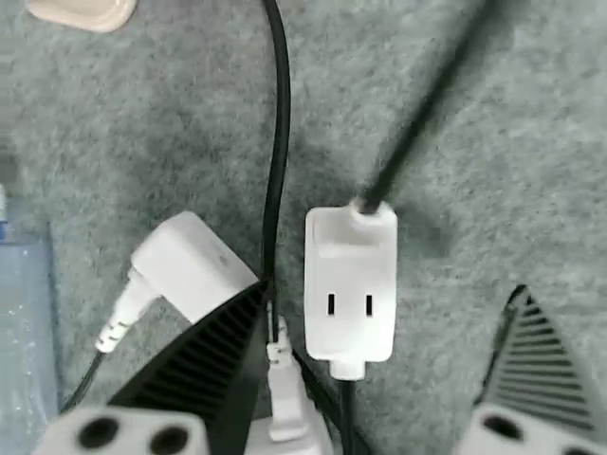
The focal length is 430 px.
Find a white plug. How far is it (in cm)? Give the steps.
Position in the image: (351, 245)
Opposite edges: (304, 289), (396, 291)
Span in the image = √((396 − 304)² + (291 − 289)²) = 92 px
Physical span ≈ 2.7 cm
Depth = focal length × physical span / span in the image = 430 × 2.7 / 92 = 12.6 cm
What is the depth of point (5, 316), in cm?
20.9
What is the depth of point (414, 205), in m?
0.148
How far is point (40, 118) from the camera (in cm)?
20.6
